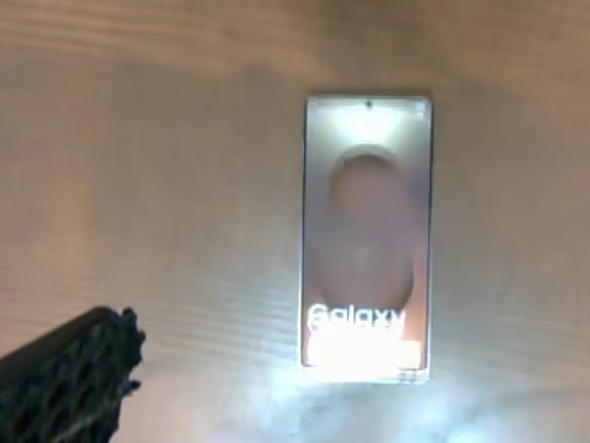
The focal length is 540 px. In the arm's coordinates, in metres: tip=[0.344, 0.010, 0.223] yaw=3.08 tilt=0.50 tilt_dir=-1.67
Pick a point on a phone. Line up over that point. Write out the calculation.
Phone: at (367, 131)
Going straight down, the gripper lands at: (363, 220)
Error right in the image ~ 0.002 m
Error up in the image ~ 0.053 m
Image right, in the arm's axes = (cos(yaw), sin(yaw)) = (cos(3.08), sin(3.08)) = (-0.998, 0.062)
Image up, in the arm's axes = (-sin(yaw), cos(yaw)) = (-0.062, -0.998)
Move = error right * image right + error up * image up = 0.002 * (-0.998, 0.062) + 0.053 * (-0.062, -0.998) = (-0.005, -0.053) m
Target = tip + move = (0.344, 0.010) + (-0.005, -0.053) = (0.339, -0.043) m
Distance to move = sqrt((-0.005)**2 + (-0.053)**2) = 0.053 m
Lined up before the move (within 0.02 m)? 0.053 >= 0.02, so no
